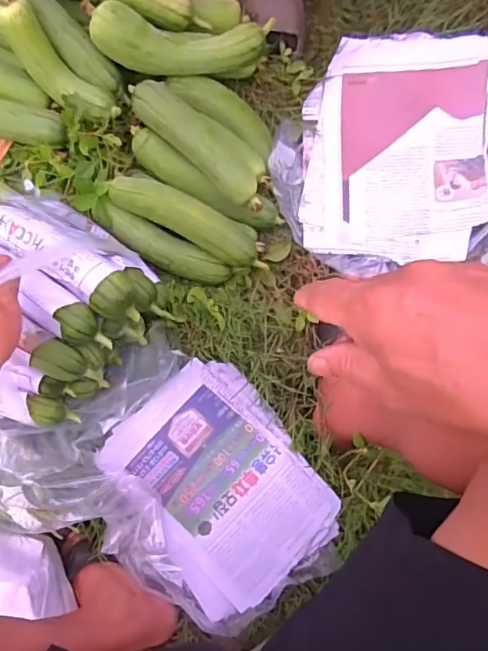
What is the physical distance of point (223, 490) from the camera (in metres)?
0.669

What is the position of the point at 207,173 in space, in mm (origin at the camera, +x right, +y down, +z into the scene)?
(-53, -205, 704)

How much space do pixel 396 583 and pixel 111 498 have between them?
1.196ft

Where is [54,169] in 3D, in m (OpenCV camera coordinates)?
(-0.285, -0.229, 0.740)

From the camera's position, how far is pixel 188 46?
74.2cm

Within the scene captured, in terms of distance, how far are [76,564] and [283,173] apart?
62.1 centimetres

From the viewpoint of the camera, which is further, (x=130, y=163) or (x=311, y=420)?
(x=130, y=163)

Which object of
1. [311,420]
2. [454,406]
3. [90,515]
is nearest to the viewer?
[454,406]

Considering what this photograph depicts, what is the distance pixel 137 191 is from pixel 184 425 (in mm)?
326

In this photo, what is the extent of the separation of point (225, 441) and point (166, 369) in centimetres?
13.2

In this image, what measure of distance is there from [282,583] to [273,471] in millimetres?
146

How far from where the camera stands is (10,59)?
0.744 meters

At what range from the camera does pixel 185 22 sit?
2.486 feet

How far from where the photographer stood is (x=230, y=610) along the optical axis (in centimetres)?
61.4

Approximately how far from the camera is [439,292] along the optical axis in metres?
0.235

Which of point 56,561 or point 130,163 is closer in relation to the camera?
point 56,561

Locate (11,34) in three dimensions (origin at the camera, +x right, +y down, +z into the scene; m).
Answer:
(-0.315, -0.385, 0.683)

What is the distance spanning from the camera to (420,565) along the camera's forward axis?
0.372 metres

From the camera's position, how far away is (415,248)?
0.727 metres

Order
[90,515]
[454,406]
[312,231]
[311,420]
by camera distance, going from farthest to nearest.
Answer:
[312,231], [311,420], [90,515], [454,406]

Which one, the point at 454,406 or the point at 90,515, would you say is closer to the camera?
the point at 454,406

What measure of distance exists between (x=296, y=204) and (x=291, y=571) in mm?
513

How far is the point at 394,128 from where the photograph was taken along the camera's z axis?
77.5 cm
